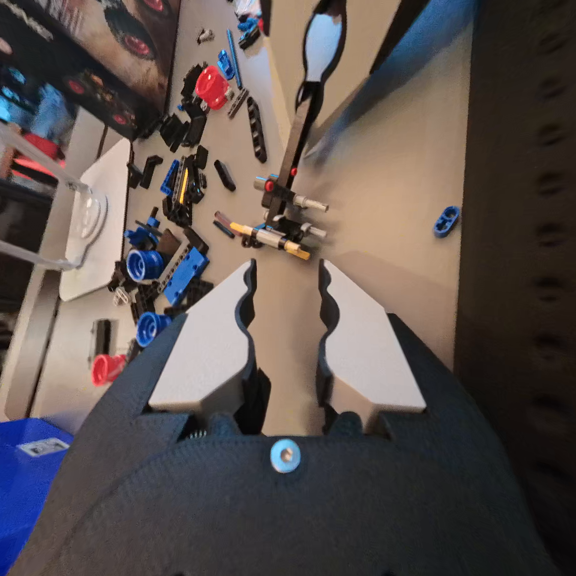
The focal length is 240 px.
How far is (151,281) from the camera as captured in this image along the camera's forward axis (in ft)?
0.856

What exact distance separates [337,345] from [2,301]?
1.500 m

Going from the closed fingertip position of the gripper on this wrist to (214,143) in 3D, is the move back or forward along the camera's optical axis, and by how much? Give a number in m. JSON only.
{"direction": "forward", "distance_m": 0.098}

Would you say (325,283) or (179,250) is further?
(179,250)

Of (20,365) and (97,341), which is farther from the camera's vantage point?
(20,365)

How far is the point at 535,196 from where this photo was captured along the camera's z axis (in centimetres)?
9.9

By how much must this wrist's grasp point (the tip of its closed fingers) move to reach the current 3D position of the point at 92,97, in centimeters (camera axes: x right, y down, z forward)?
(-22.3, -20.1, 12.3)

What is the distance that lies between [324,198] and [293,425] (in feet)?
0.507

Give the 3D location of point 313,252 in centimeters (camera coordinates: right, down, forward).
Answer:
(1.8, -2.5, 16.9)

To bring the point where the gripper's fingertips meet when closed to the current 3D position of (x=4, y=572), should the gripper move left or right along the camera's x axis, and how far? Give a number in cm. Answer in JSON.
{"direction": "left", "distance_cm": 34.7}

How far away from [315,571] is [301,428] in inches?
4.83

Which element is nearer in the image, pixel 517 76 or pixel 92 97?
pixel 517 76

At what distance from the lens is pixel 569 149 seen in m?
0.096

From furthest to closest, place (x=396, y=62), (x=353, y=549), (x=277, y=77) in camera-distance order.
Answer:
1. (x=396, y=62)
2. (x=277, y=77)
3. (x=353, y=549)

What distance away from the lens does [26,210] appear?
102.5 centimetres

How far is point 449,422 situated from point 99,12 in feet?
1.435

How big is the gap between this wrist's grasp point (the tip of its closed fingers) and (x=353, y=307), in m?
0.066

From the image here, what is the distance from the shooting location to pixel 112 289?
29.1cm

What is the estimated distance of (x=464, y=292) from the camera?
0.375 feet

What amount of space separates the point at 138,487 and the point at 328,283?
0.092m

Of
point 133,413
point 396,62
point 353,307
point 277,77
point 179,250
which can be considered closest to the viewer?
point 133,413

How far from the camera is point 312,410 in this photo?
0.149m

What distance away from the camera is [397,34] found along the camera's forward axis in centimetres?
12.4

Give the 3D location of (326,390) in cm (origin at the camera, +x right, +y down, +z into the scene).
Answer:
(1.2, 3.1, 7.3)

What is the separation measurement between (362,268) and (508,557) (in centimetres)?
12.5

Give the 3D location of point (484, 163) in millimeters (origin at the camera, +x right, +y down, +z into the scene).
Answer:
(94, -59, 116)

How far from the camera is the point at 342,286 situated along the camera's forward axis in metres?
0.108
